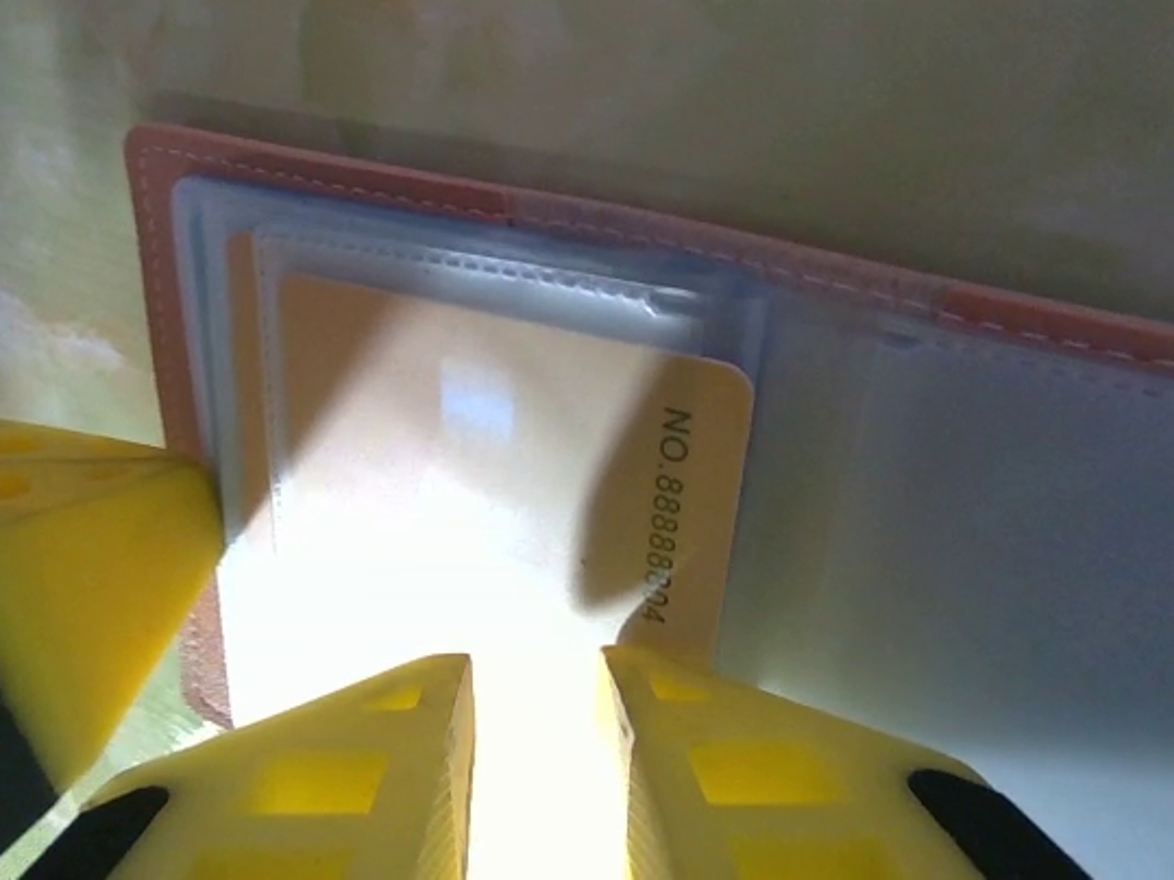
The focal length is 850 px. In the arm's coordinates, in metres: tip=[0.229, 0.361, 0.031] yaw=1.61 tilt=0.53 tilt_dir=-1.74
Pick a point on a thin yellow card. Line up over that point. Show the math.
Thin yellow card: at (475, 467)
Spot straight below the gripper: (588, 628)
Error right in the picture ~ -0.014 m
Error up in the picture ~ 0.020 m
Picture right, in the arm's axes = (cos(yaw), sin(yaw)) = (cos(1.61), sin(1.61)) = (-0.039, 0.999)
Picture up, in the arm's axes = (-sin(yaw), cos(yaw)) = (-0.999, -0.039)
Move = error right * picture right + error up * picture up = -0.014 * (-0.039, 0.999) + 0.020 * (-0.999, -0.039) = (-0.019, -0.015) m
New position = tip + move = (0.229, 0.361) + (-0.019, -0.015) = (0.210, 0.346) m
Length of the move = sqrt((-0.019)**2 + (-0.015)**2) = 0.024 m
Lined up to begin with (within 0.02 m)? 0.024 >= 0.02, so no
